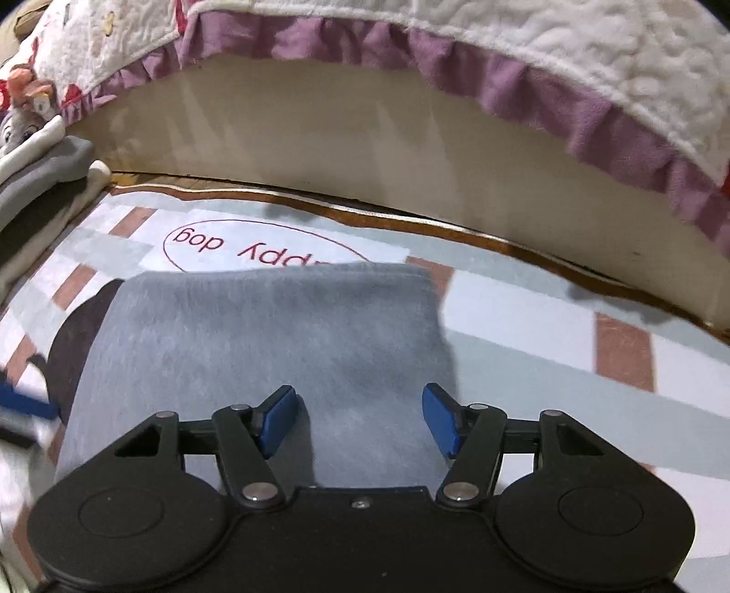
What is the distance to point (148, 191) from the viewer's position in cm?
46.2

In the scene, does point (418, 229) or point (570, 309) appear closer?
point (570, 309)

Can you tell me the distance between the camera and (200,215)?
15.07 inches

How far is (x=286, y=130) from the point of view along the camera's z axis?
325 mm

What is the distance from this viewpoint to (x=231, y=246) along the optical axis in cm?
33.7

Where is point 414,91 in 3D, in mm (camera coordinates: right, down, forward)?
(48, -186, 235)

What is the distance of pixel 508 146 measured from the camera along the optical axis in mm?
235

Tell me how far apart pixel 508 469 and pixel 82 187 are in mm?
762

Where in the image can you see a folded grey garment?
[269, 361]

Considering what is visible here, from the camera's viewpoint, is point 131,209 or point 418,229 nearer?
point 418,229

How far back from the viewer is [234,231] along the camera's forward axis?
1.158ft

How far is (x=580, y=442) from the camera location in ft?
0.225

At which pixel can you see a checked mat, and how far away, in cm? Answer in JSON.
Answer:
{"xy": [548, 319], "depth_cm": 24.7}

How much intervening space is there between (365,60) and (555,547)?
1.032 ft

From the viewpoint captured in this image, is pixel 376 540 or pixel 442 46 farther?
pixel 442 46

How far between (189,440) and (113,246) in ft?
1.450

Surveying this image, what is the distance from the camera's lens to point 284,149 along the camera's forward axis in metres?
0.347

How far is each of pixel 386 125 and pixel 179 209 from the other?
0.997 feet

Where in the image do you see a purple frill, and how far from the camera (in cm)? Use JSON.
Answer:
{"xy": [502, 82], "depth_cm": 17.2}

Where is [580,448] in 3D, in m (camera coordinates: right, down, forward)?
(0.058, 0.035, 0.068)
